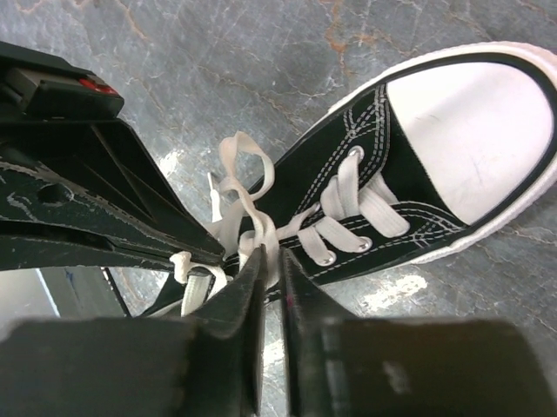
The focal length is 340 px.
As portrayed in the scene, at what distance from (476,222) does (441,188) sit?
0.021m

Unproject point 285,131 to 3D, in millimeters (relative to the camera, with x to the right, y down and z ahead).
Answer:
(5, -50, 218)

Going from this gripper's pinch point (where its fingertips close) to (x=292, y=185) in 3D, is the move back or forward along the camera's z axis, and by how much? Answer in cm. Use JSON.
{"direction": "forward", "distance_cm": 3.4}

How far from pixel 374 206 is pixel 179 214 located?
0.290 ft

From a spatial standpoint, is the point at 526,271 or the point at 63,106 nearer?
the point at 63,106

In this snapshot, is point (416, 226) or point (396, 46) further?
point (396, 46)

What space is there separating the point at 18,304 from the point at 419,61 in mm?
554

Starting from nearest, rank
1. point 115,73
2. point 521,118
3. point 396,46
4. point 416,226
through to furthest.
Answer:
1. point 521,118
2. point 416,226
3. point 396,46
4. point 115,73

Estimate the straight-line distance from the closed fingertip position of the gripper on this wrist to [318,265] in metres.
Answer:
0.021

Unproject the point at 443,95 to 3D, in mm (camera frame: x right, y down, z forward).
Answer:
(65, -45, 133)

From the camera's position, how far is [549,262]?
0.509ft

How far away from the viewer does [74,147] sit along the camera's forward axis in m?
0.134

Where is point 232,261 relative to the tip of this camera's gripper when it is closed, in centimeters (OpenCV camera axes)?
(-2.0, 0.5, 2.0)

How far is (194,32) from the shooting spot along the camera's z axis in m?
0.246

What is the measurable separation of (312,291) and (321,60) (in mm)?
152

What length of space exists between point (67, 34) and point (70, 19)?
0.014 meters

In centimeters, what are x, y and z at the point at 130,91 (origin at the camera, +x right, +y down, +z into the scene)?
(-12.5, -10.1, 29.1)

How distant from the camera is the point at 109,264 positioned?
5.16 inches

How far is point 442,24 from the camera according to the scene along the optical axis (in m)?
0.165

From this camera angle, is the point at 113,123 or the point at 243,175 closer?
the point at 113,123

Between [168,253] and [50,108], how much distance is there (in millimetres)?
68

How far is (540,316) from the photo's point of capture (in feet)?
0.522

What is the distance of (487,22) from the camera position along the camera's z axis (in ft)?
0.510

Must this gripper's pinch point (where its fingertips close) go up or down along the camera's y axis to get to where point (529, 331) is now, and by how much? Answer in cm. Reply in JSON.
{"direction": "down", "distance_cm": 3.8}

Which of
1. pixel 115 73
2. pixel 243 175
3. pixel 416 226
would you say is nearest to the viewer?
pixel 416 226

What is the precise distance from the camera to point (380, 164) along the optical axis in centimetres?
14.4

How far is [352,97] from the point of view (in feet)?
0.546
